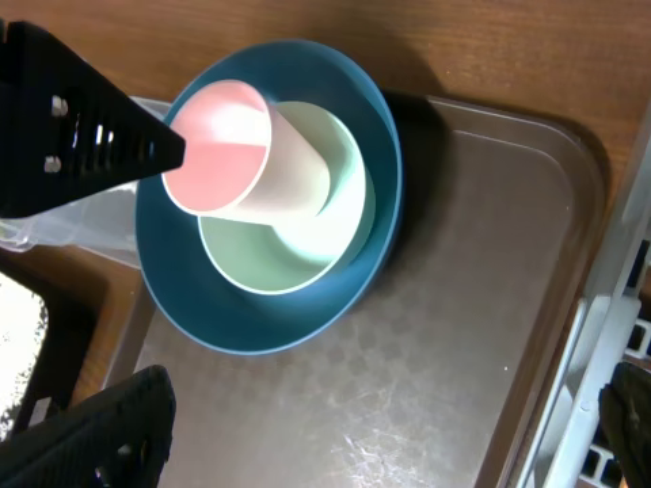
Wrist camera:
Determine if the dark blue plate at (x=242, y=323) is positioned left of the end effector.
Yep
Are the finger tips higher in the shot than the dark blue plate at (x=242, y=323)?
Nope
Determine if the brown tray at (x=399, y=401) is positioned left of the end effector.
Nope
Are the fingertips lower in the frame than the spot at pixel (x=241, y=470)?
Nope
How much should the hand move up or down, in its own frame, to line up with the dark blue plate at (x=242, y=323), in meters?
Down 0.100 meters
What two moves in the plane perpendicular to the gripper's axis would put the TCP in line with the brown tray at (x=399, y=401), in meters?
Right 0.010 meters, down 0.132 meters
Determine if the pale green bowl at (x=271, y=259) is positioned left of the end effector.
Yep
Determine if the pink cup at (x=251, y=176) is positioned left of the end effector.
Yep
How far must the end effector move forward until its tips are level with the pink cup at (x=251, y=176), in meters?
0.155 meters
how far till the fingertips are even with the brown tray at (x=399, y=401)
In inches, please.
5.3 inches
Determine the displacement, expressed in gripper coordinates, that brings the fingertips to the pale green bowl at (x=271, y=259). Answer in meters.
Left 0.075 meters, down 0.062 meters, forward 0.192 meters
